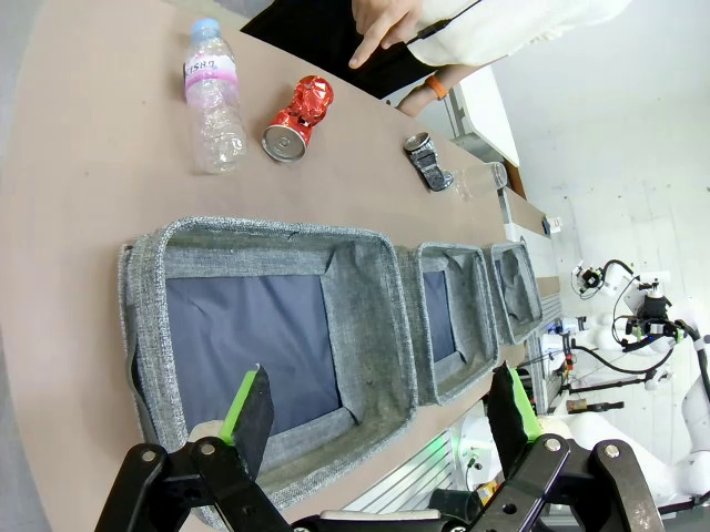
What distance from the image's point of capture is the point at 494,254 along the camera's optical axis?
36.55 inches

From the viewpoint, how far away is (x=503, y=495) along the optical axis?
77mm

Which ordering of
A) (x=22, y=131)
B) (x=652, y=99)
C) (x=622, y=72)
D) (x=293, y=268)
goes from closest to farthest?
1. (x=22, y=131)
2. (x=293, y=268)
3. (x=622, y=72)
4. (x=652, y=99)

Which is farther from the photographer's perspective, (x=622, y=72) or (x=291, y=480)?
(x=622, y=72)

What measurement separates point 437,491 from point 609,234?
3.13 m

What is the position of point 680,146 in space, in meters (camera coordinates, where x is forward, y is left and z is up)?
(2.581, -2.838, 1.109)

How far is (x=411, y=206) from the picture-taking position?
69.9 centimetres

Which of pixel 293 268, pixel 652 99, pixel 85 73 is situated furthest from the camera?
pixel 652 99

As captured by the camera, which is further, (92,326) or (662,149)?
(662,149)

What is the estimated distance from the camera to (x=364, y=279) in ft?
1.55

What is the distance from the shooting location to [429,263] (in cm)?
69.2

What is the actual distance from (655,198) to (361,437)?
3.61m

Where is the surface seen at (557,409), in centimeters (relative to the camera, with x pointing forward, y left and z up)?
(208.6, -118.4, -81.0)

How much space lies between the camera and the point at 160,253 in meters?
0.23

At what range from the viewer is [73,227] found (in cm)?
25.9

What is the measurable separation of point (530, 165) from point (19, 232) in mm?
3885

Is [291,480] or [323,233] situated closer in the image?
[291,480]

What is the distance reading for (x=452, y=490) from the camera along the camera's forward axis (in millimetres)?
861

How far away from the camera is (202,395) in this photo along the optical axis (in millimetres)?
322

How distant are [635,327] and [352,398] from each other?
686 mm

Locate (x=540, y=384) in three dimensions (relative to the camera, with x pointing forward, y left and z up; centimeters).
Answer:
(194.6, -98.1, -59.5)

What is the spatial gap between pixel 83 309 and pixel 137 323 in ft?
0.18

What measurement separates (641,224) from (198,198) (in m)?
3.67
